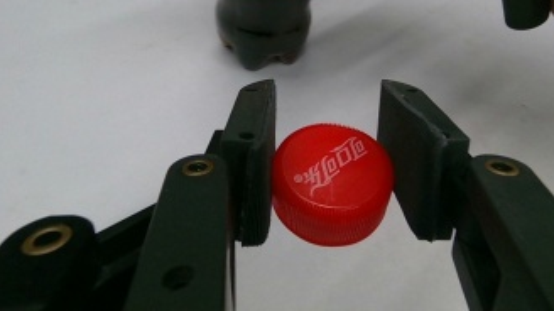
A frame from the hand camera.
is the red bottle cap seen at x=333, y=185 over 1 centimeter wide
Yep
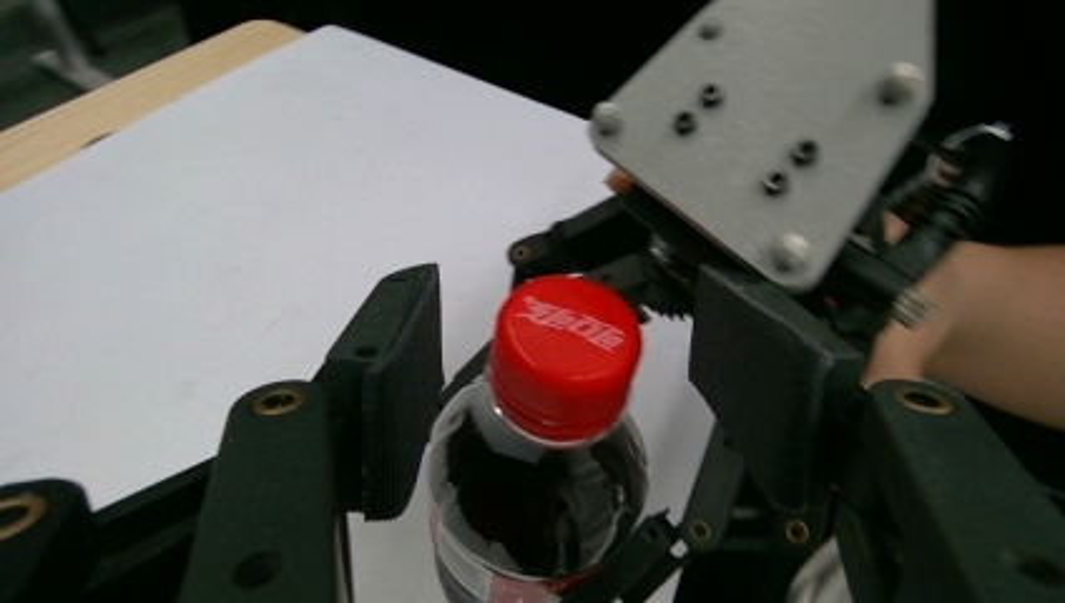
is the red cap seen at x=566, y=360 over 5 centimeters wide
Nope
